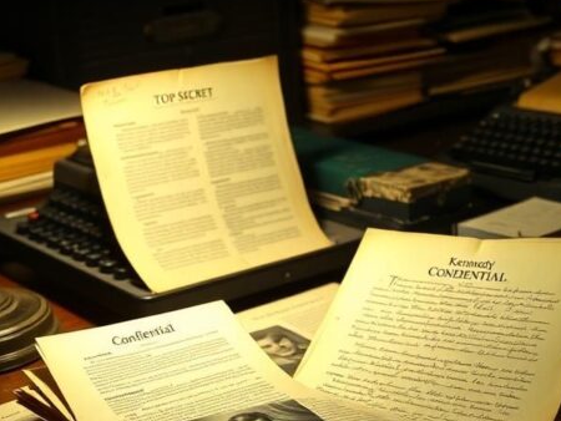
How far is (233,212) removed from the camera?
1.34 metres

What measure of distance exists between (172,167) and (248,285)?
17 cm

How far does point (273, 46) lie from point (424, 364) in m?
1.03

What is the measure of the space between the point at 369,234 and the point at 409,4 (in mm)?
862

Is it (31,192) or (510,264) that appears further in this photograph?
(31,192)

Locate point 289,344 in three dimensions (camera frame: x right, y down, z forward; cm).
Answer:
(1, 14, 115)

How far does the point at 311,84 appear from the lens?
1928 mm

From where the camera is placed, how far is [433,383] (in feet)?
3.17

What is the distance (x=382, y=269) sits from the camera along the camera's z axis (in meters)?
1.11

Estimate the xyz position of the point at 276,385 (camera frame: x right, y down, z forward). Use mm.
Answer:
(-4, 157, 1002)

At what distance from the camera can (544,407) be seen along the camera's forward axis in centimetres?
88

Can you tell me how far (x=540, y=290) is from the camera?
3.23 feet

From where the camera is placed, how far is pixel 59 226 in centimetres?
144

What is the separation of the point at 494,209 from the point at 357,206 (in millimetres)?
219

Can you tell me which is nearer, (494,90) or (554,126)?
(554,126)

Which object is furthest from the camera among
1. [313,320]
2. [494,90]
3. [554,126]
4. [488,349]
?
[494,90]

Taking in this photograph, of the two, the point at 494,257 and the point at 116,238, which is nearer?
the point at 494,257

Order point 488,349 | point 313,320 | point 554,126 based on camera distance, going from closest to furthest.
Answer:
point 488,349, point 313,320, point 554,126

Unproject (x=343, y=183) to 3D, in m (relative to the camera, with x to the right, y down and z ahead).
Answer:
(0.08, -0.03, 1.45)

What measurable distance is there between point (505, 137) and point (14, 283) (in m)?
0.75

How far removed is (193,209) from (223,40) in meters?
0.64

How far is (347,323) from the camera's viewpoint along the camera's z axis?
42.4 inches

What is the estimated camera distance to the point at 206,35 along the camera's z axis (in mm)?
1857
